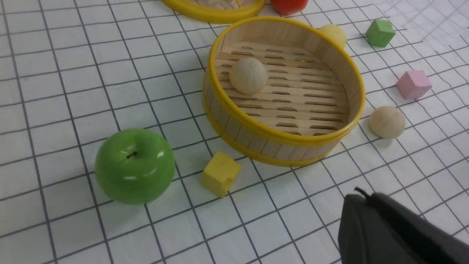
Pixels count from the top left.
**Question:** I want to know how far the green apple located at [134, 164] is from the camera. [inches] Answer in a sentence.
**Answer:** The camera is separated from the green apple located at [134, 164] by 12.7 in.

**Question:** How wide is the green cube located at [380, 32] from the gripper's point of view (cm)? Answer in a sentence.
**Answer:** In reality, the green cube located at [380, 32] is 4.6 cm wide.

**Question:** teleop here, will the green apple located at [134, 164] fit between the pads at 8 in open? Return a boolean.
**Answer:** true

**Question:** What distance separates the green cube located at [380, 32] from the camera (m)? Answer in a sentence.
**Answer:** The green cube located at [380, 32] lies at roughly 0.601 m from the camera.

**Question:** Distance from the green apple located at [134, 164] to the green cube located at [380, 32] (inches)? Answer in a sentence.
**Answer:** The distance of the green cube located at [380, 32] from the green apple located at [134, 164] is about 19.8 in.

